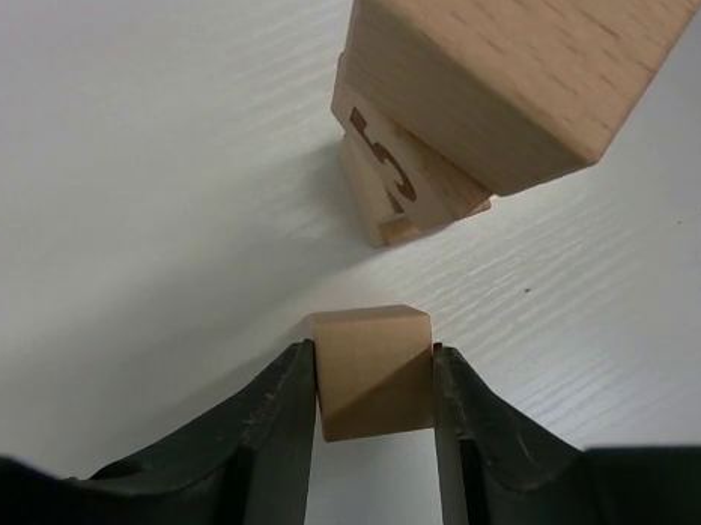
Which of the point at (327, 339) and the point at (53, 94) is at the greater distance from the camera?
I'd go with the point at (53, 94).

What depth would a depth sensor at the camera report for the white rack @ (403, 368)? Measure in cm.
I can't find the white rack in this picture.

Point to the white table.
(94, 152)

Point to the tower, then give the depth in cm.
(492, 107), 6 cm

